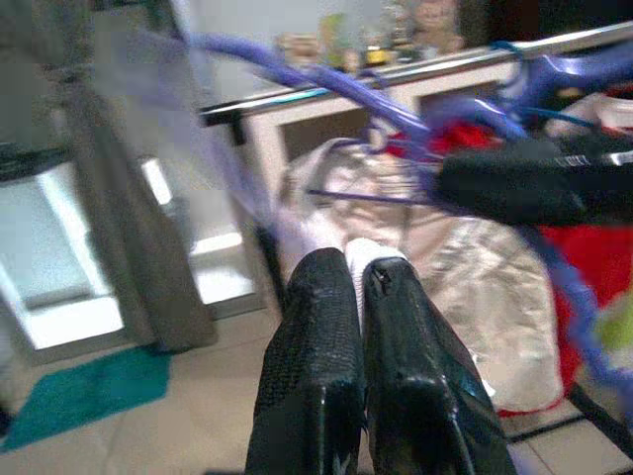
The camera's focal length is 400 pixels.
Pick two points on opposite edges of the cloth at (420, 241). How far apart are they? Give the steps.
True size ≈ 47.8 cm
Edge pixels: (319, 148), (558, 368)
Size in pixels = √((558 − 319)² + (368 − 148)²) = 325 px
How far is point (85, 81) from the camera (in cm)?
107.2
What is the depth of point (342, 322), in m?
0.066
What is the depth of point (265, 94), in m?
0.509
